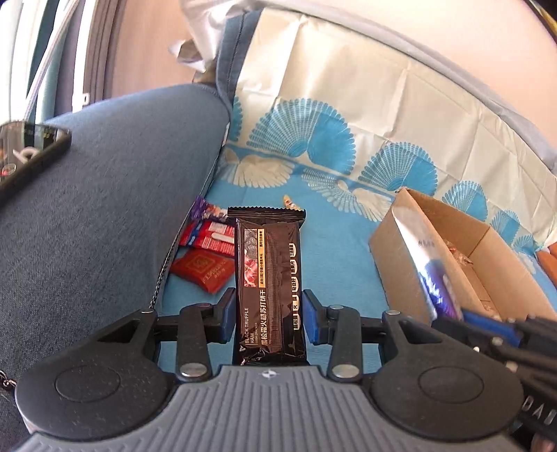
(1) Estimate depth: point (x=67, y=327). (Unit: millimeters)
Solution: 91
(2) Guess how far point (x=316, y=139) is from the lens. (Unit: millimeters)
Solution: 591
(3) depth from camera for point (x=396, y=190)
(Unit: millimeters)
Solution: 666
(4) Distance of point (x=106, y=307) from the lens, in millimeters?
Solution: 126
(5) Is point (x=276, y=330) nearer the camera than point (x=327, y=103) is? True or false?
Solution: true
